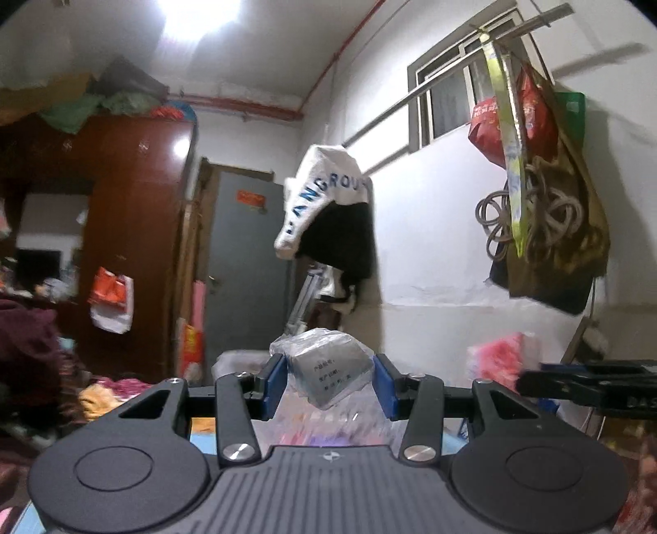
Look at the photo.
Looking at this photo, what's the depth of the point at (x=364, y=307) (m)?
1.55
the camera and the grey door at (x=246, y=279) more than 6 m apart? (yes/no)
No.
For this image, determine the depth of the point at (x=326, y=70). Answer in m.
2.37
